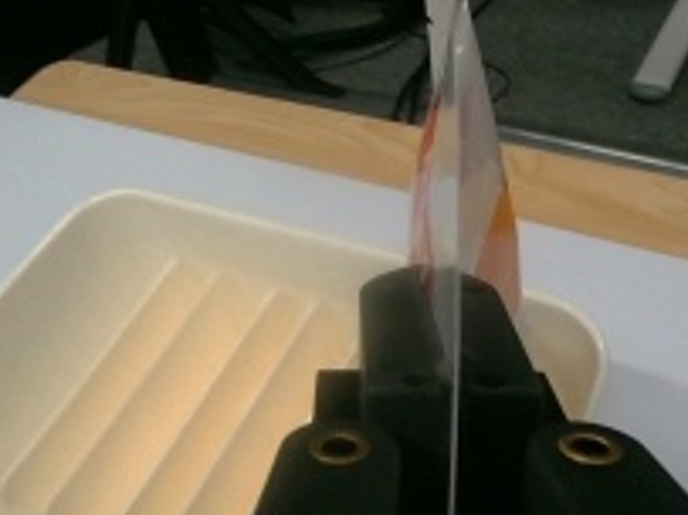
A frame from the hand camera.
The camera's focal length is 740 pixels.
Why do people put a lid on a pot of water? A lid traps heat so the water boils faster.
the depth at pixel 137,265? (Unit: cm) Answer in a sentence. The camera is 34.8 centimetres from pixel 137,265.
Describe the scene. A black gripper holds a thin, partly see-through item with red and orange areas above a pale table. A shallow container sits on the table, and a dark floor with cables is visible behind it.
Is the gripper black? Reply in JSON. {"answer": "yes"}
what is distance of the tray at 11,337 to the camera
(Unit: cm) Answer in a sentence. I'd estimate 31.1 centimetres.
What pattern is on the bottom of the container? Parallel raised ridges
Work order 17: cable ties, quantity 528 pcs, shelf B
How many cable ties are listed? The work order lists 528 pcs of cable ties.
